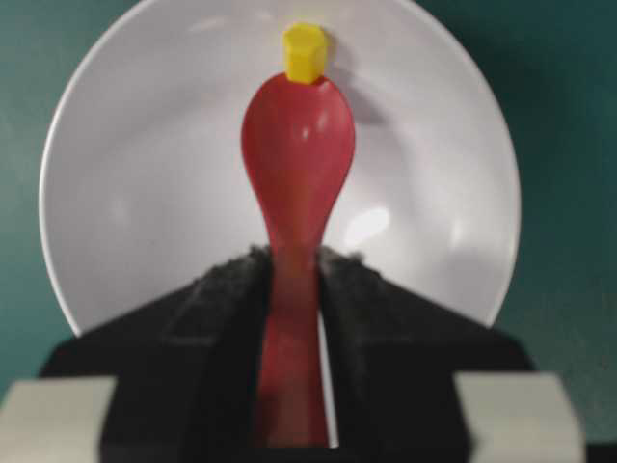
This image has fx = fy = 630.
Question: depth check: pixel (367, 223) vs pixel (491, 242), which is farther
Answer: pixel (367, 223)

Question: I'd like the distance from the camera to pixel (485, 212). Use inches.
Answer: ~7.9 inches

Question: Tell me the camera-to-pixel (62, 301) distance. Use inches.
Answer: ~8.2 inches

